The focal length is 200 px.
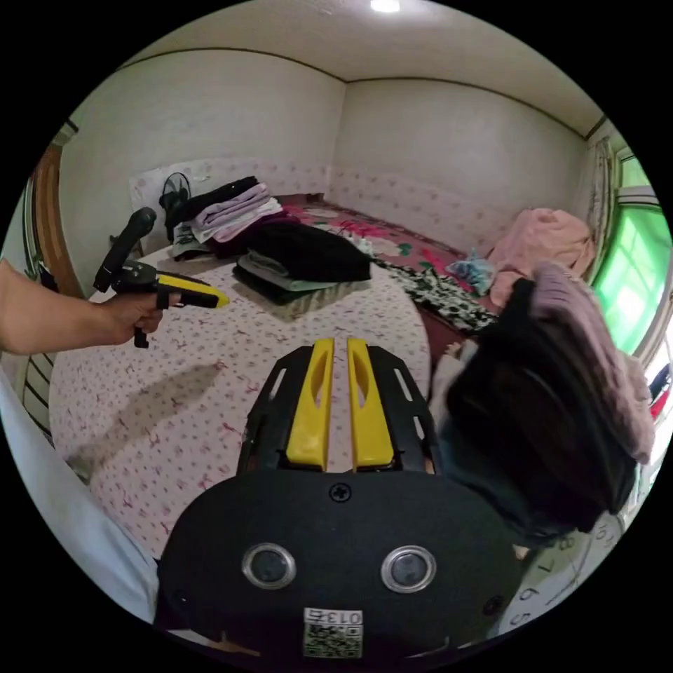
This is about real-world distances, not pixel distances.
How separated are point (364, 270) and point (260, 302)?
330 millimetres

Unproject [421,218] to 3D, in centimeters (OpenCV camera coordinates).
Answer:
(93.6, -137.5, 183.4)

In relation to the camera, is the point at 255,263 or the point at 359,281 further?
the point at 359,281

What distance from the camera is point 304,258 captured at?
472mm

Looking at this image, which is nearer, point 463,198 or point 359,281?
point 359,281

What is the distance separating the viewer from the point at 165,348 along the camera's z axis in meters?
0.340

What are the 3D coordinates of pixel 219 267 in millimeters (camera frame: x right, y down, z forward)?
(-433, -267, 608)

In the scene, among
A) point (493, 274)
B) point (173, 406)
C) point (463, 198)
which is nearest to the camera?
point (173, 406)

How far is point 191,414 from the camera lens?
263 mm

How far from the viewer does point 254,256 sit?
1.563 ft

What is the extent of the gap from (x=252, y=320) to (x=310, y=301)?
0.166 metres

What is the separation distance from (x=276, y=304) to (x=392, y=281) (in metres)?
0.433

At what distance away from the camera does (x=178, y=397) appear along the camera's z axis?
10.93 inches

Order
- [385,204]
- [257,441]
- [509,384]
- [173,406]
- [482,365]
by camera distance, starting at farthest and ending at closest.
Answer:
1. [385,204]
2. [173,406]
3. [482,365]
4. [509,384]
5. [257,441]

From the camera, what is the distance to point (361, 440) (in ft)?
0.211

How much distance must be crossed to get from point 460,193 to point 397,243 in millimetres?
1074

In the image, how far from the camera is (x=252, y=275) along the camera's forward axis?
0.514m

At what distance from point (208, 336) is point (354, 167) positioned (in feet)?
9.200

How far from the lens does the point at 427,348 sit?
1.522 feet

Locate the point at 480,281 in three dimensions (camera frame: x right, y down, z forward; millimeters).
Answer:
(901, -378, 1016)

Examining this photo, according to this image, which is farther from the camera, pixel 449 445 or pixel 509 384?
pixel 449 445

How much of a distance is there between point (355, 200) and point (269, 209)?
2.155m

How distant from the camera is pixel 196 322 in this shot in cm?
41.2
